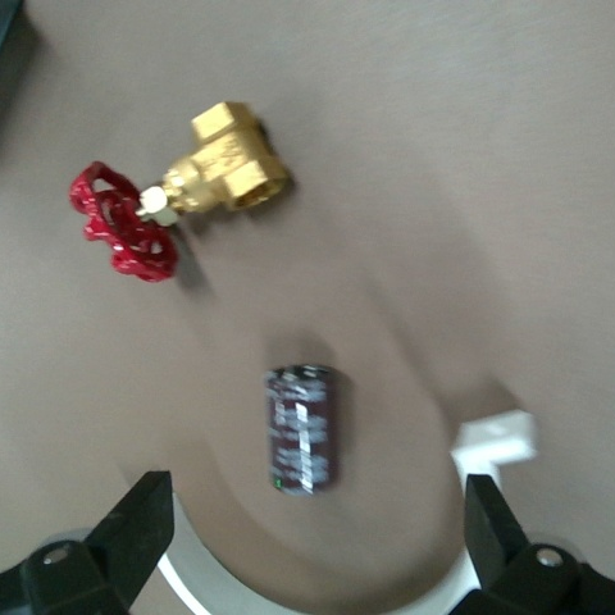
<question>If you listed the objects in the order a Hebrew reader scans a line, which comes first, the dark capacitor or the red handwheel?</question>
<answer>the dark capacitor</answer>
<question>Sorting detections by x descending, would the red handwheel come after or before an object sitting exactly at the image centre?</question>
<answer>after</answer>
